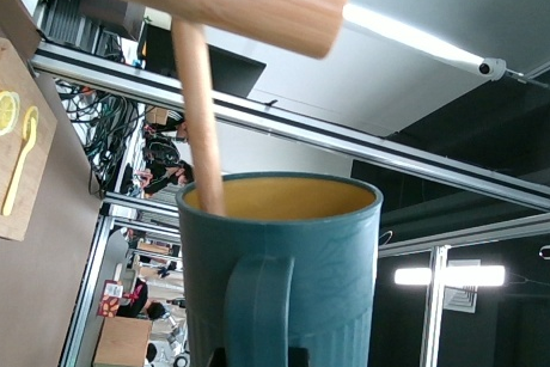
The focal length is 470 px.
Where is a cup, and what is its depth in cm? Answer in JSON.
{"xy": [281, 270], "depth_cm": 13.8}
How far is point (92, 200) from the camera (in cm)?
158.9
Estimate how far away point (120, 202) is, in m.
1.807
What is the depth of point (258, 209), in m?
0.207
